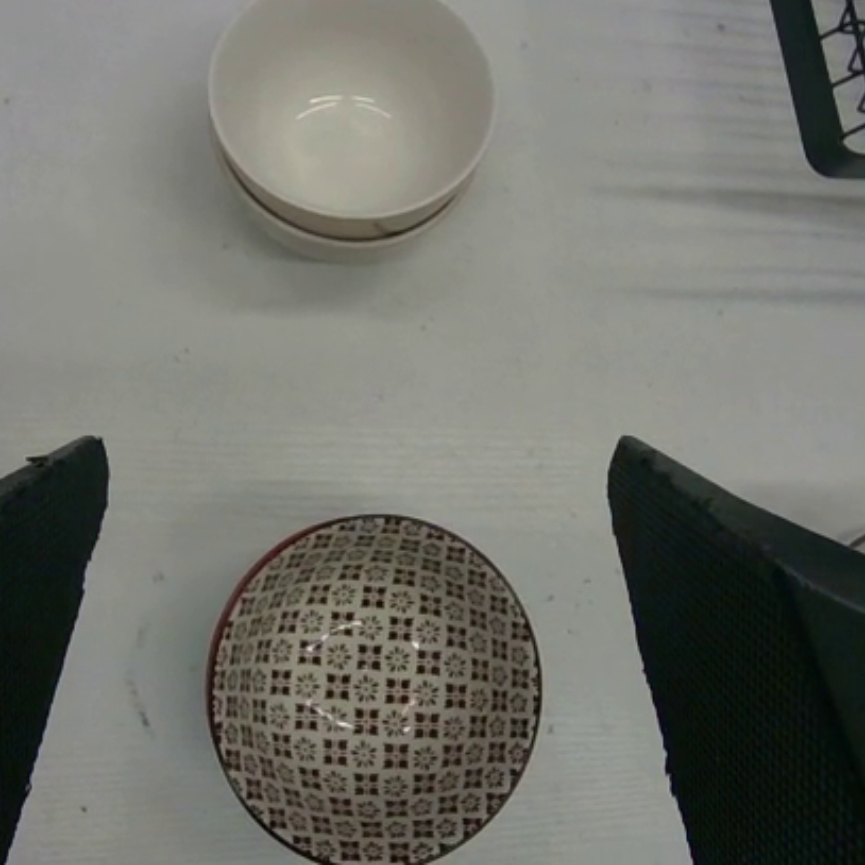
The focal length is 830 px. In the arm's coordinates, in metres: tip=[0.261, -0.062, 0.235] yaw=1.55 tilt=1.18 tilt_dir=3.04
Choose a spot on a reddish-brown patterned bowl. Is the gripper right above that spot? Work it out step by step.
Reddish-brown patterned bowl: pixel (372, 685)
Spot straight below the gripper: (281, 571)
Gap right in the image ≈ 0.042 m
Gap up in the image ≈ -0.040 m
Image right, in the arm's axes = (cos(yaw), sin(yaw)) = (cos(1.55), sin(1.55)) = (0.021, 1.000)
Image up, in the arm's axes = (-sin(yaw), cos(yaw)) = (-1.000, 0.021)
Move = gap right × image right + gap up × image up = 0.042 × (0.021, 1.000) + (-0.040) × (-1.000, 0.021) = (0.041, 0.041) m
Target = tip + move = (0.261, -0.062) + (0.041, 0.041) = (0.302, -0.021) m
Length of the move = √(0.041² + 0.041²) = 0.058 m
Lined up (within 0.02 m)? 0.058 ≥ 0.02, so no
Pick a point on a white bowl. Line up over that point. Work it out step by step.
White bowl: pixel (349, 79)
Spot straight below the gripper: (281, 571)
Gap right in the image ≈ 0.023 m
Gap up in the image ≈ 0.227 m
Image right, in the arm's axes = (cos(yaw), sin(yaw)) = (cos(1.55), sin(1.55)) = (0.021, 1.000)
Image up, in the arm's axes = (-sin(yaw), cos(yaw)) = (-1.000, 0.021)
Move = gap right × image right + gap up × image up = 0.023 × (0.021, 1.000) + 0.227 × (-1.000, 0.021) = (-0.227, 0.028) m
Target = tip + move = (0.261, -0.062) + (-0.227, 0.028) = (0.034, -0.034) m
Length of the move = √((-0.227)² + 0.028²) = 0.229 m
Lined up before the move (within 0.02 m)? 0.229 ≥ 0.02, so no
